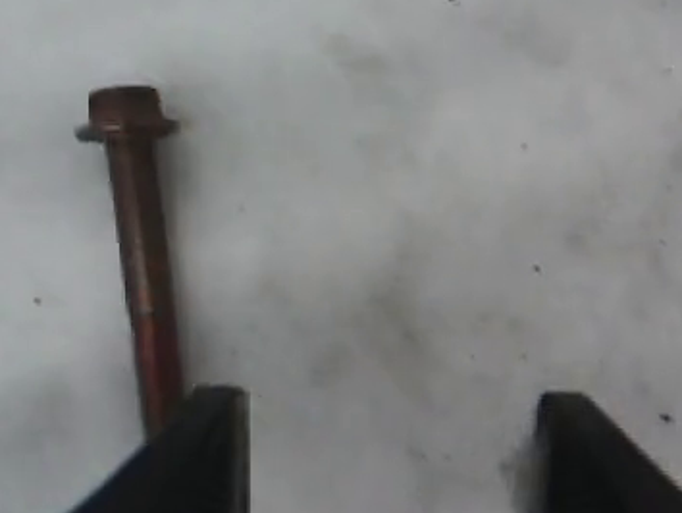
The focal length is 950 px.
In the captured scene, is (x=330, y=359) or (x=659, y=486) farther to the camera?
(x=330, y=359)

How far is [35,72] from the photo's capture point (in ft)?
0.655

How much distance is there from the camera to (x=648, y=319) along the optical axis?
21.9cm

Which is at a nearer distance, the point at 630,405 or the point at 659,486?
the point at 659,486

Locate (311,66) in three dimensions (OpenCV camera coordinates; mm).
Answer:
(-7, -42, 209)

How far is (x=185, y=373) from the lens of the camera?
20.1 centimetres

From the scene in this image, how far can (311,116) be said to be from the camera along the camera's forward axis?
0.684 feet

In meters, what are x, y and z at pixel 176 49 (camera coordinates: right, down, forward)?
(-0.035, -0.045, 0.205)

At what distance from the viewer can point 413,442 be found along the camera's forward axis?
0.208 metres

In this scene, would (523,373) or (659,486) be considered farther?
(523,373)

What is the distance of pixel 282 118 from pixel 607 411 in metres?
0.099

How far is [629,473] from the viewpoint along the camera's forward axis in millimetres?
95

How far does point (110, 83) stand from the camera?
20.2 centimetres

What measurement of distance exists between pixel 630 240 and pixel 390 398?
0.068 meters

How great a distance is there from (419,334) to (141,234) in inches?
2.50

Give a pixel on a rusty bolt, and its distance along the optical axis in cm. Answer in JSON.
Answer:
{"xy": [135, 245], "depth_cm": 19.2}

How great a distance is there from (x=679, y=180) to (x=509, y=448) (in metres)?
0.075

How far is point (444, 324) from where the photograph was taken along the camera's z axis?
21.1cm
